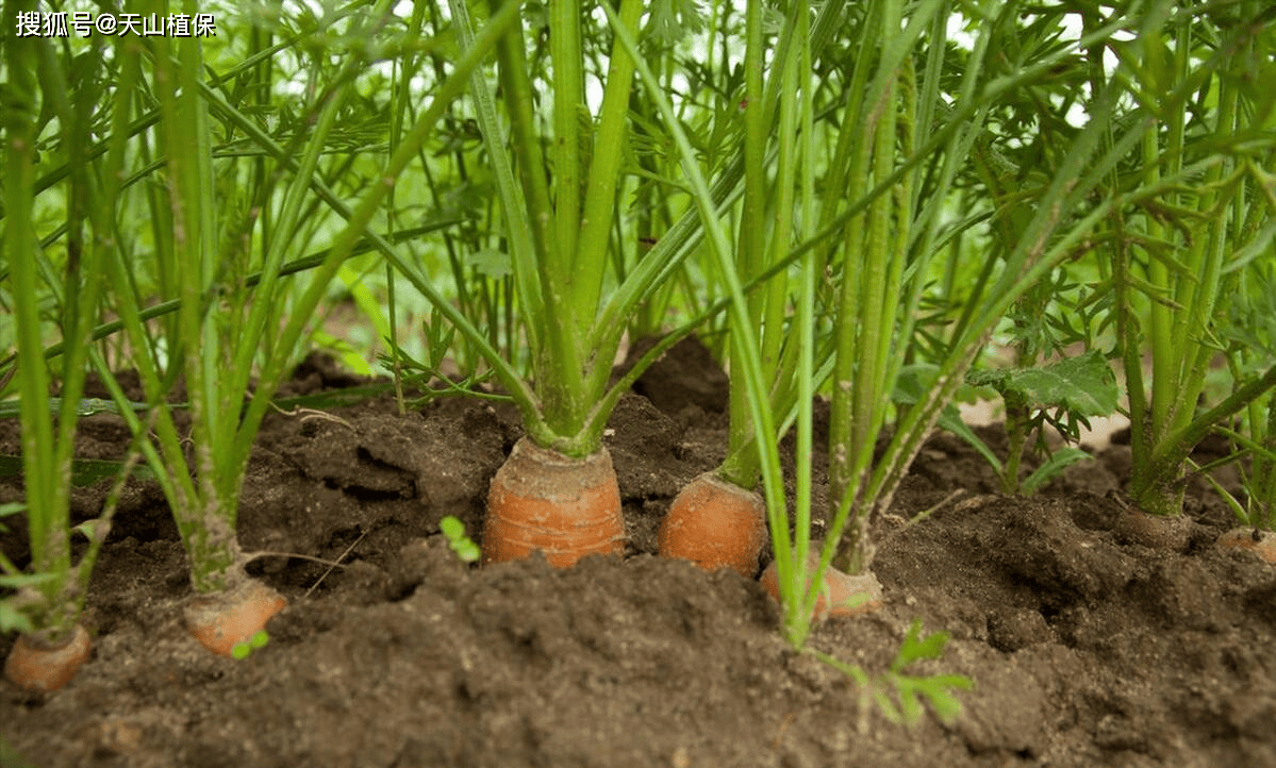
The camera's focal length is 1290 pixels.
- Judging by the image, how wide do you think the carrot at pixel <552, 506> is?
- Approx. 4.1 cm.
